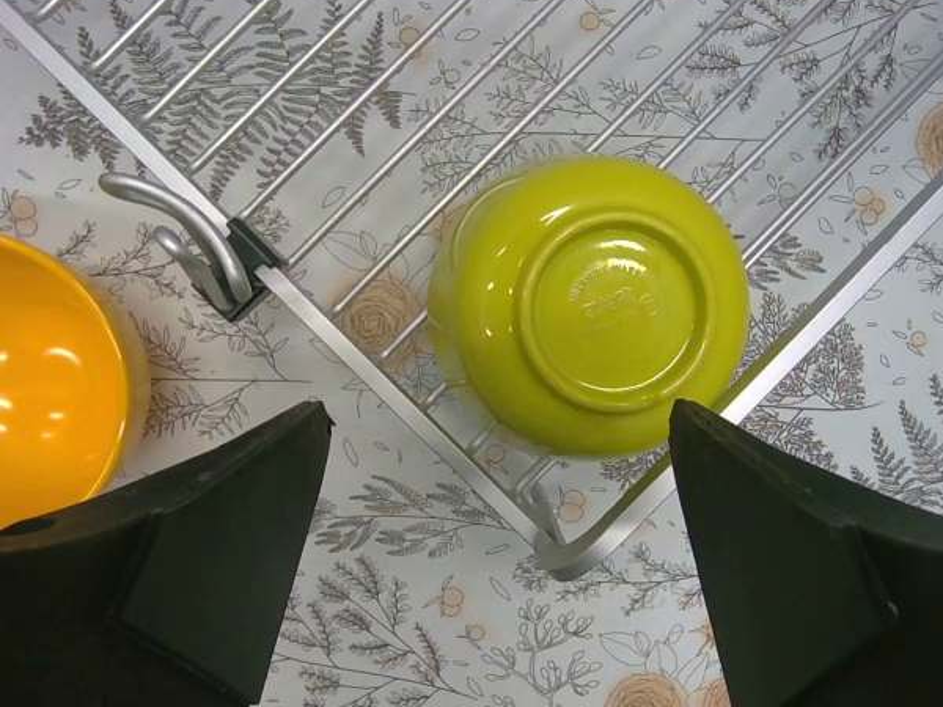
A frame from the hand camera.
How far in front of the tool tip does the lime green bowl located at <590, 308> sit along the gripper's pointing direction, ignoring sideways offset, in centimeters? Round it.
4
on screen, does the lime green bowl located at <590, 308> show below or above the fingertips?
Above
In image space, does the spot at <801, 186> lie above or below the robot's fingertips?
Above
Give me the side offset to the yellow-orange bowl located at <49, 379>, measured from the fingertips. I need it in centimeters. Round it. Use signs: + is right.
-18
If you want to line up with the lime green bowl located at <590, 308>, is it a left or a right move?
right
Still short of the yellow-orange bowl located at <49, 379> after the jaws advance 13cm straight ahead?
No
